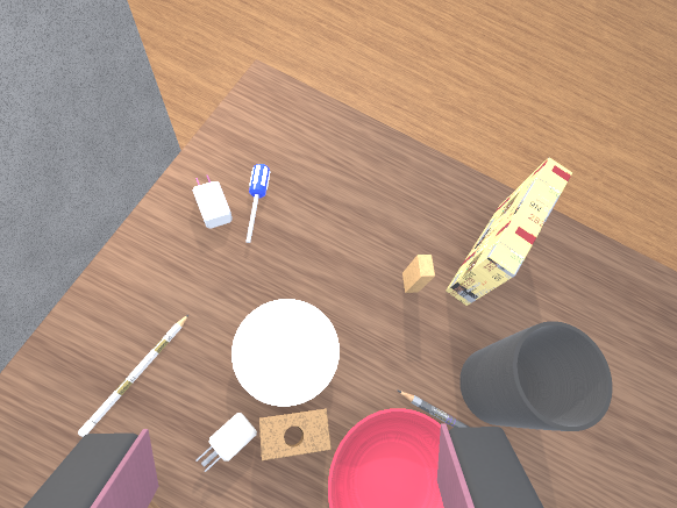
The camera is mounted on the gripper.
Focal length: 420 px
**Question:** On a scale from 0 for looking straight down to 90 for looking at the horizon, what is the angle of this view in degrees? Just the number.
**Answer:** 23

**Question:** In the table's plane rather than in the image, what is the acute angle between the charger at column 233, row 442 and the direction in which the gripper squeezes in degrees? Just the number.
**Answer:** 43

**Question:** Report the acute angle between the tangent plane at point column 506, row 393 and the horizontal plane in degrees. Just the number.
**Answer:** 89

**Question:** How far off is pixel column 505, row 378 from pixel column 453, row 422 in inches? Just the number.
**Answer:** 4

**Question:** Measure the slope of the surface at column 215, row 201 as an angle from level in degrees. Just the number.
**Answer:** 1

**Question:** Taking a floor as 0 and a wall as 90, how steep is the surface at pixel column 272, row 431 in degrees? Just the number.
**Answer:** 0

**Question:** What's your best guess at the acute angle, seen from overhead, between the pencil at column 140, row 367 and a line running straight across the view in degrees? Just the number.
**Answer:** 55

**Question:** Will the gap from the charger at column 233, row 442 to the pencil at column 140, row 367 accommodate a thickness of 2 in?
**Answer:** Yes.

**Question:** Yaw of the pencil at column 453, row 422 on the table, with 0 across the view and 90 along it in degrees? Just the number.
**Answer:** 29

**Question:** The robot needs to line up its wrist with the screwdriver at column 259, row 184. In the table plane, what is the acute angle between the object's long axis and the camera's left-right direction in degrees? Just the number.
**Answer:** 85

